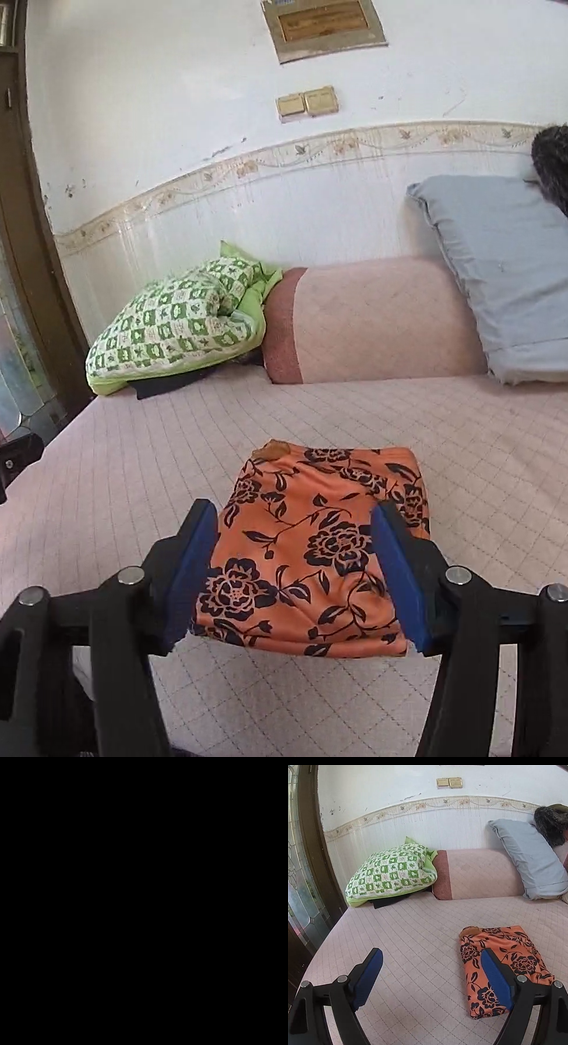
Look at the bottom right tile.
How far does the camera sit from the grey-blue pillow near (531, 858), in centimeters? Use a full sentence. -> The camera is separated from the grey-blue pillow near (531, 858) by 54.7 cm.
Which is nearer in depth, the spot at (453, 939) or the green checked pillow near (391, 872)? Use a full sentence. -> For the spot at (453, 939) versus the green checked pillow near (391, 872), closer to the camera is the spot at (453, 939).
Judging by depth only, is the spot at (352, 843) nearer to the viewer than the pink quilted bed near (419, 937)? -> No
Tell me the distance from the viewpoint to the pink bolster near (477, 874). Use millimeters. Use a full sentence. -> The pink bolster near (477, 874) is at a depth of 680 mm.
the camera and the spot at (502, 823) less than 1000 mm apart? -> Yes
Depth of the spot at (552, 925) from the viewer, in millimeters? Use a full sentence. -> The spot at (552, 925) is at a depth of 422 mm.
